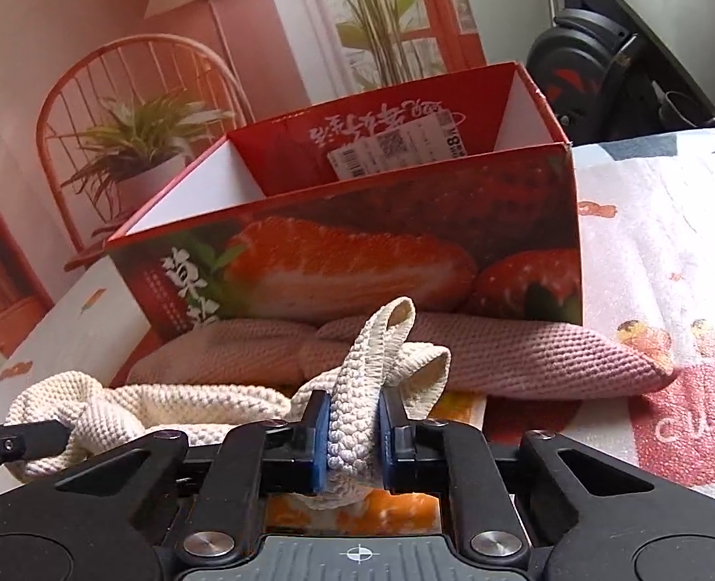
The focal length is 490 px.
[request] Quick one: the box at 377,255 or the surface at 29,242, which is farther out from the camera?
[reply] The surface at 29,242.
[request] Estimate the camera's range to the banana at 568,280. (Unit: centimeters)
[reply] Can't see any banana.
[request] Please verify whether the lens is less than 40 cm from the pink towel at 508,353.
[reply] Yep.
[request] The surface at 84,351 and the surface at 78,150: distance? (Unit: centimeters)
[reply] 53.5 cm.
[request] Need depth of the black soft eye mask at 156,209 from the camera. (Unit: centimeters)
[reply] Can't see any black soft eye mask.
